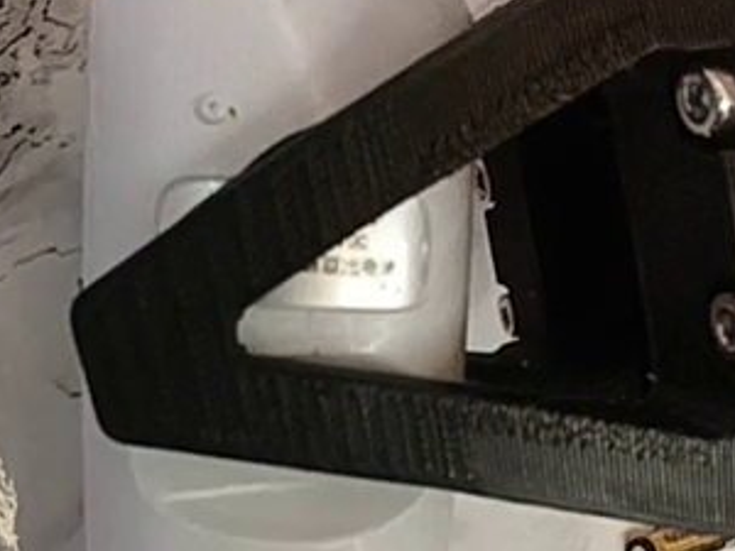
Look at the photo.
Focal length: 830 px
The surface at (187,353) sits 0.075 meters from the camera.
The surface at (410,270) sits 0.085 meters from the camera.
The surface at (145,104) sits 0.081 meters from the camera.
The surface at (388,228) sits 0.084 meters from the camera.
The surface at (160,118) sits 0.080 meters from the camera.
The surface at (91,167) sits 0.085 meters from the camera.
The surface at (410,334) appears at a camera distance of 0.085 meters.
